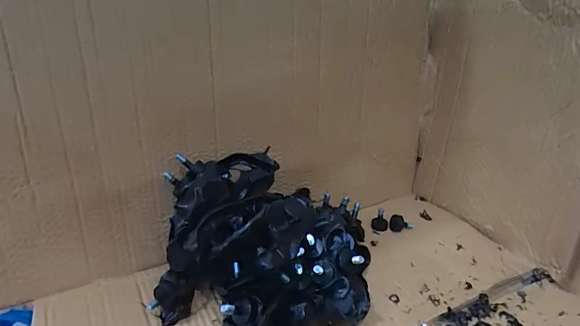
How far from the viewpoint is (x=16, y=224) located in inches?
15.22

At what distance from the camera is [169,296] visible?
1.261 ft

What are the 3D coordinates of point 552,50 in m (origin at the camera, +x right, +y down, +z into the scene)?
(0.331, -0.142, 0.469)

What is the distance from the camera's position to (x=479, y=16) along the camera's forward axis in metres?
0.56

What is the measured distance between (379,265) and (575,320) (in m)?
0.22

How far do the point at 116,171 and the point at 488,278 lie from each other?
18.49 inches

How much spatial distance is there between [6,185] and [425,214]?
55.8cm

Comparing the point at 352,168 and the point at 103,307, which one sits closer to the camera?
the point at 103,307

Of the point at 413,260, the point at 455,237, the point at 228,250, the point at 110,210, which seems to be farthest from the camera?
the point at 455,237

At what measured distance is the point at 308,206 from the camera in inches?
17.26

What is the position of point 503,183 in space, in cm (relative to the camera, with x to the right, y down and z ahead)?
(31.7, 3.0, 55.3)

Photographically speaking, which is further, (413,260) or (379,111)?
(379,111)

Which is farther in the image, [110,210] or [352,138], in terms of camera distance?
[352,138]

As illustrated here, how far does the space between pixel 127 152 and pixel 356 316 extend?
304 mm

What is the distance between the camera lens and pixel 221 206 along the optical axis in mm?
386

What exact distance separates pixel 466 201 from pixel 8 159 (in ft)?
2.00

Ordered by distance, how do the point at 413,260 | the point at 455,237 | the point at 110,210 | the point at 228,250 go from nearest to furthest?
the point at 228,250 → the point at 110,210 → the point at 413,260 → the point at 455,237

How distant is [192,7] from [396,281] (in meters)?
0.38

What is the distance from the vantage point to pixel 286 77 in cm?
51.6

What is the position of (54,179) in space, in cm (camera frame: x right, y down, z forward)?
(-24.8, 1.7, 39.2)

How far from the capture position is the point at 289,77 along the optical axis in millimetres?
521

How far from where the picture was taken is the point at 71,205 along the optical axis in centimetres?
40.8

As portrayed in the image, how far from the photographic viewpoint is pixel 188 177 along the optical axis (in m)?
0.42
